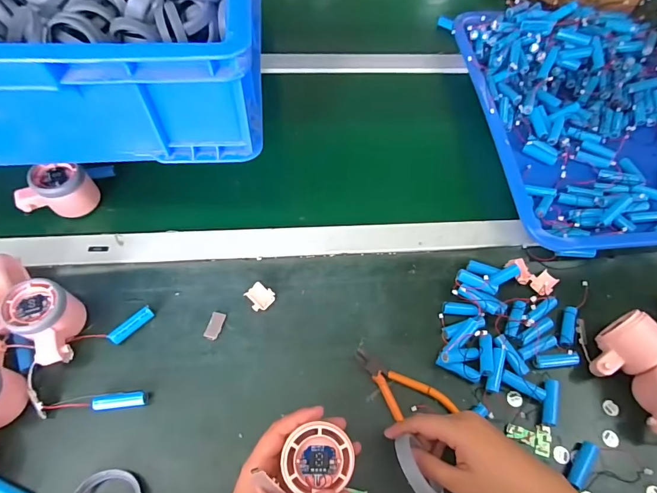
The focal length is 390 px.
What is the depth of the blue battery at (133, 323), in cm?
42.9
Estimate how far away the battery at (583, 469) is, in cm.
39.2
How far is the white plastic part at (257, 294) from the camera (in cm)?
45.4
